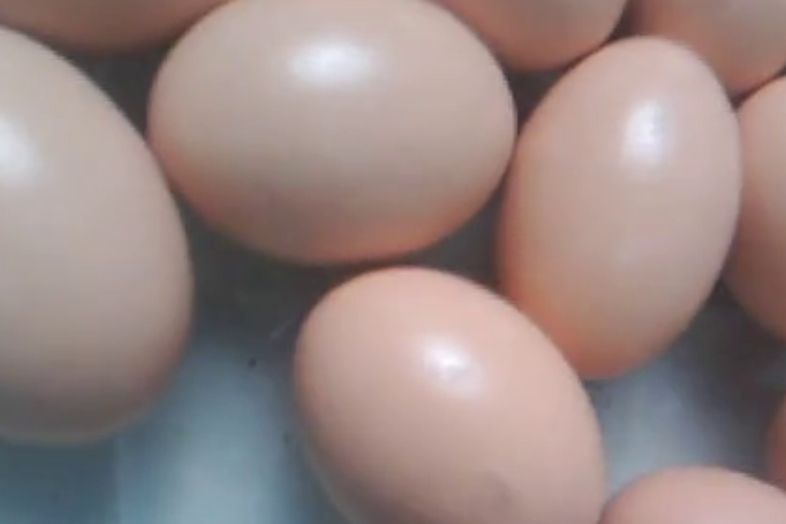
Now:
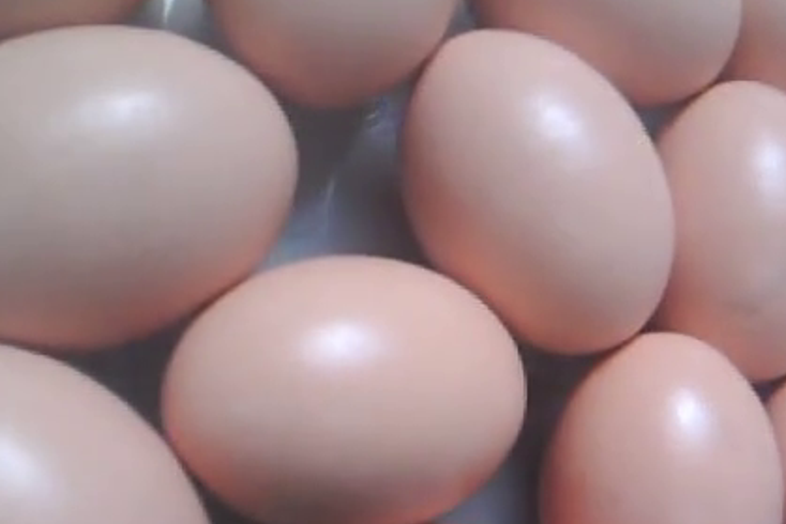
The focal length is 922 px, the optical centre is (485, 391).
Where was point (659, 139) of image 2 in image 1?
out of view
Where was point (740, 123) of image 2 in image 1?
out of view
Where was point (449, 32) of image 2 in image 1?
out of view
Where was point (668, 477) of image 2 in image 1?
[622, 175]
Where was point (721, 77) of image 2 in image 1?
out of view
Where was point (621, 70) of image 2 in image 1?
out of view
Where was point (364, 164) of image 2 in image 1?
out of view
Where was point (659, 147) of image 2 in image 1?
out of view
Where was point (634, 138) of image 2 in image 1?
out of view
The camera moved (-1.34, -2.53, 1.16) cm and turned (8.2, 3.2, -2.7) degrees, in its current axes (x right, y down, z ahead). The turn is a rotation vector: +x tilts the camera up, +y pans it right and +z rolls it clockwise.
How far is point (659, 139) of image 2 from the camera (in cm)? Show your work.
In image 1: out of view, so can't triangulate
Depth by eye ≈ 17.3 cm
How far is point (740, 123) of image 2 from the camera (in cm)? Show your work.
In image 1: out of view, so can't triangulate
Depth by eye ≈ 16.6 cm
